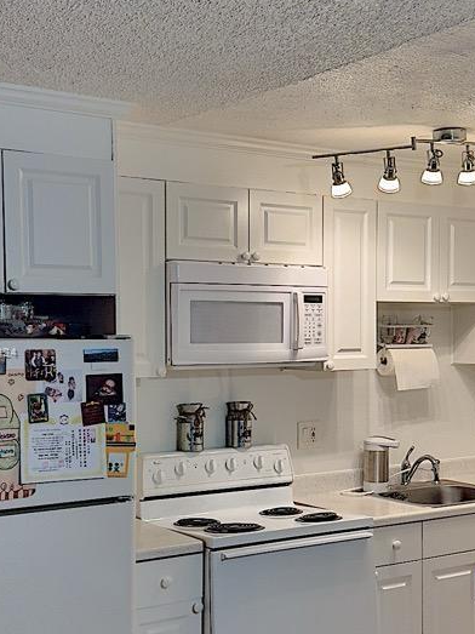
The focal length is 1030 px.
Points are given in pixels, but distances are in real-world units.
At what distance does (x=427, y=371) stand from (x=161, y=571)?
73.3 inches

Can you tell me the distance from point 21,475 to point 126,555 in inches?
17.7

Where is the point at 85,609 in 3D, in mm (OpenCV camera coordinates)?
(-473, 910, 3199)

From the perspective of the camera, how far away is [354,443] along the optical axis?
4781 mm

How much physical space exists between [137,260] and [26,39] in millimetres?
1245

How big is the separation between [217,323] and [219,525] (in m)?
0.77

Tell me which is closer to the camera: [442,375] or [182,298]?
[182,298]

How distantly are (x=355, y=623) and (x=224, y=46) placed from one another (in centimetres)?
221

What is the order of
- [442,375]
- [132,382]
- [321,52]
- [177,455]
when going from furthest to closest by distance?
[442,375] → [177,455] → [132,382] → [321,52]

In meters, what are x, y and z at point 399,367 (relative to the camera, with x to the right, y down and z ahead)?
(0.75, 0.24, 4.72)

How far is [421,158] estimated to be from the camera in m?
4.63

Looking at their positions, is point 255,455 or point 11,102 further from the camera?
point 255,455

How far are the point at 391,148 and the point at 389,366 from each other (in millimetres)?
1108

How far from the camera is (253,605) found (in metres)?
3.61

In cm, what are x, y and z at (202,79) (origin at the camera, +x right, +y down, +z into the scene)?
(-10, -72, 314)

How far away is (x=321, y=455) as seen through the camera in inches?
184

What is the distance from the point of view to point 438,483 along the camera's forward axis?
487 cm

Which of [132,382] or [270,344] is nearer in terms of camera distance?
[132,382]

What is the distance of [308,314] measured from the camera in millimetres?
4236

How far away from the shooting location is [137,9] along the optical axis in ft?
8.08

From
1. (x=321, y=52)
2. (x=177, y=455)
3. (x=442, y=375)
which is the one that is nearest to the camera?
(x=321, y=52)

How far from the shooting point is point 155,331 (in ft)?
12.7

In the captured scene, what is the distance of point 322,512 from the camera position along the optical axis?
13.3 ft
